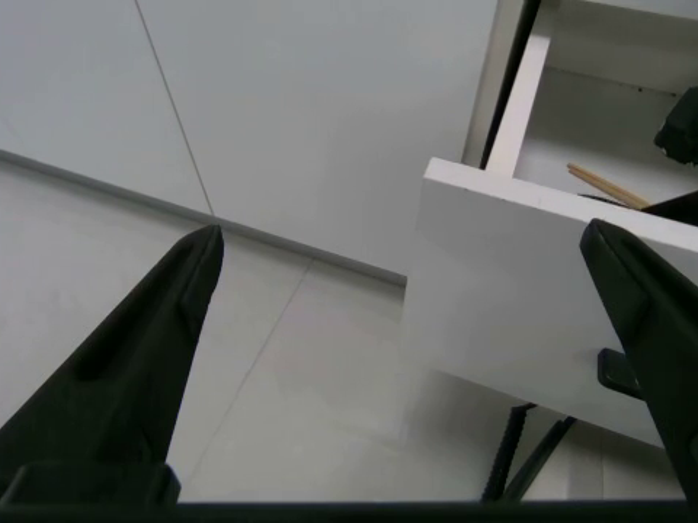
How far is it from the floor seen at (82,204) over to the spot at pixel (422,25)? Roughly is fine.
33 inches
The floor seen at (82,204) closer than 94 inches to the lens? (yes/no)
yes
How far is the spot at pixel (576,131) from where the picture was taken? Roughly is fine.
21 inches
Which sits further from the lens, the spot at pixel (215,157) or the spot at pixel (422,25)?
the spot at pixel (215,157)
